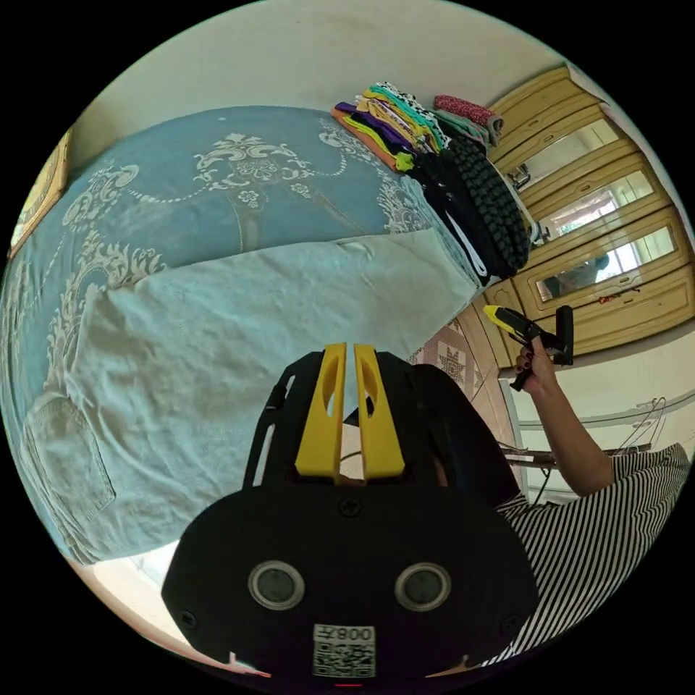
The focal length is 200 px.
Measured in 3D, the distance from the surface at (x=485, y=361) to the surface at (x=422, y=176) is 215.6 cm.
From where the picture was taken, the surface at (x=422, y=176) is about 60.4 cm away.
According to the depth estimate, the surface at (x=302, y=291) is 35.9 cm from the camera.
